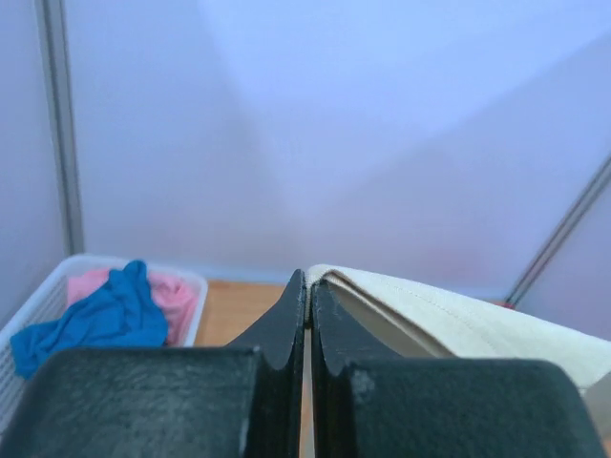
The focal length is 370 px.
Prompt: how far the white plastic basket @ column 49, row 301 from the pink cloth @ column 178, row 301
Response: 20 centimeters

